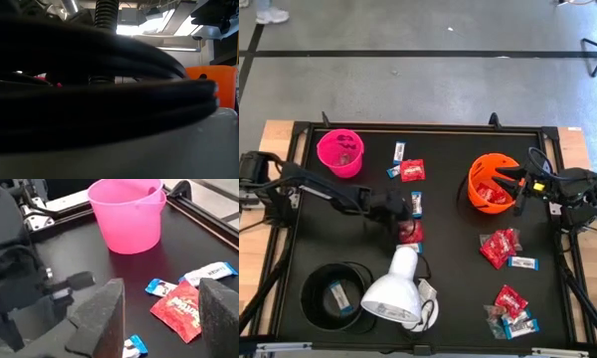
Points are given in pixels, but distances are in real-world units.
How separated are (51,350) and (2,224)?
0.304m

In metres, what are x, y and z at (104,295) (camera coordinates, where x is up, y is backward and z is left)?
(-0.007, -0.089, 0.004)

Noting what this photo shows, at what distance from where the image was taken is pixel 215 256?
1.854 feet

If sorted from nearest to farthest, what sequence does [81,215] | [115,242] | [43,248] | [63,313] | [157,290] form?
[63,313], [157,290], [115,242], [43,248], [81,215]

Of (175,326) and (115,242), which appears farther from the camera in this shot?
(115,242)

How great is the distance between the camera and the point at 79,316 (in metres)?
0.078

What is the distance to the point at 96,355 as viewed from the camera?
63 mm

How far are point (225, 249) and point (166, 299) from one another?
174 millimetres

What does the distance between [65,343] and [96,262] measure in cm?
55.2

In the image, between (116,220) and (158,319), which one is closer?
(158,319)

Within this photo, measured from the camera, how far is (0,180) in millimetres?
394

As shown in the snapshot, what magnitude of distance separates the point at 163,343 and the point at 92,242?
31.2cm

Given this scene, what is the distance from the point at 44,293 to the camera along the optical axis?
415 mm

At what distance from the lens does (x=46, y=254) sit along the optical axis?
0.671m

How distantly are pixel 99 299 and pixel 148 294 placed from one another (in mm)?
434

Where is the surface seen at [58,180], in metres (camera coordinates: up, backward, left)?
(0.811, -2.889, 0.562)

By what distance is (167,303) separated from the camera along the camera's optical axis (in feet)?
1.572

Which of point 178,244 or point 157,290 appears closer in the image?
point 157,290

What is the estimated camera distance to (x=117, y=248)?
0.618 meters

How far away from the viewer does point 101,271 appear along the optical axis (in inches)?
23.22

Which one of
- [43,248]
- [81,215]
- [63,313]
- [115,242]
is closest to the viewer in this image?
[63,313]

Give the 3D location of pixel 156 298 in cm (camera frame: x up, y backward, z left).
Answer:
(-4.7, -50.7, -5.8)
